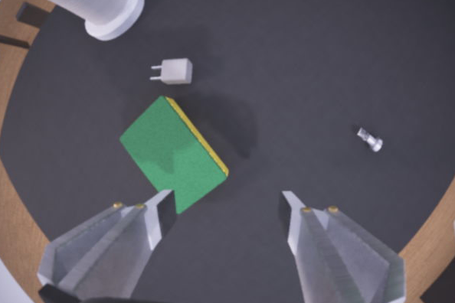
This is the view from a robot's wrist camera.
Tell me how far the end effector's fingertips are from the sponge. (in cm) Return JSON. Answer: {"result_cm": 8.6}
How far ahead of the fingertips is pixel (290, 96), measured along the gripper's pointing direction (cm)? Return JSON. Answer: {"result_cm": 8.7}
In the wrist camera image, what side-to-side and up-down translation aligns the tool tip with the bolt (cm)? Return JSON. Count right and down as positive. Answer: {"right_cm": 16.6, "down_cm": -4.4}
Forward distance along the gripper's axis, fingertips to the charger (cm)? Return JSON. Answer: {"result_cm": 6.4}
